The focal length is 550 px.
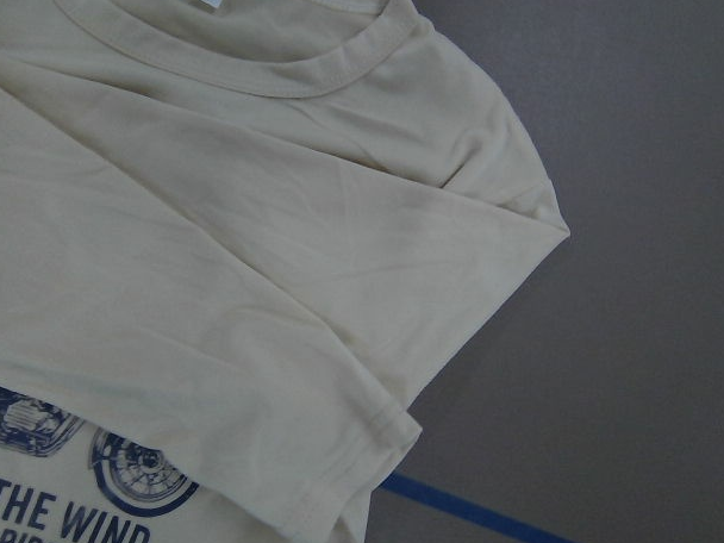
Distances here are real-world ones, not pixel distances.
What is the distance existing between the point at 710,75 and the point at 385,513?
314mm

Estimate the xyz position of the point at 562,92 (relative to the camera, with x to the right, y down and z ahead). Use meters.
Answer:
(0.112, -0.100, 0.308)

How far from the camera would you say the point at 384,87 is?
0.289m

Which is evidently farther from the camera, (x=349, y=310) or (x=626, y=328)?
(x=626, y=328)

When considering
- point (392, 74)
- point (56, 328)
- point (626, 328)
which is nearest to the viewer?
point (56, 328)

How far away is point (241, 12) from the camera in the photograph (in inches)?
10.87

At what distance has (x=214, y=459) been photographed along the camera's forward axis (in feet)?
0.889

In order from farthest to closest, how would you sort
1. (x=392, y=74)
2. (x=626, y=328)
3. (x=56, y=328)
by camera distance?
(x=626, y=328)
(x=392, y=74)
(x=56, y=328)

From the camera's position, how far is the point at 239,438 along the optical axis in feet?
0.897

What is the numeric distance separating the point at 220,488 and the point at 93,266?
12.3 centimetres

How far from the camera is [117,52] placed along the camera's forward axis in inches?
10.43

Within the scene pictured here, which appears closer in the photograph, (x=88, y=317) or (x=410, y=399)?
(x=88, y=317)

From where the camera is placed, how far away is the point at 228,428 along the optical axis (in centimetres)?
27.2

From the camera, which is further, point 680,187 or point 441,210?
point 680,187

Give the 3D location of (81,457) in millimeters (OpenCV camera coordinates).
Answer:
(-132, 88, 260)

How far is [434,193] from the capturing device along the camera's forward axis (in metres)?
0.293

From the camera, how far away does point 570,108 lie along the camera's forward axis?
30.9cm

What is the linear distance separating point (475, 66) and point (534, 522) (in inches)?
9.88

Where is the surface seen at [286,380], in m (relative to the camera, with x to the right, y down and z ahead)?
(-0.038, 0.055, 0.278)

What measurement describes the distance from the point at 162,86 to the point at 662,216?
28.1cm

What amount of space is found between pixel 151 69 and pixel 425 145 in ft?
0.460

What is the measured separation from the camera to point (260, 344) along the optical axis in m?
0.276

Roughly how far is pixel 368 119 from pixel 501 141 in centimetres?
7.4
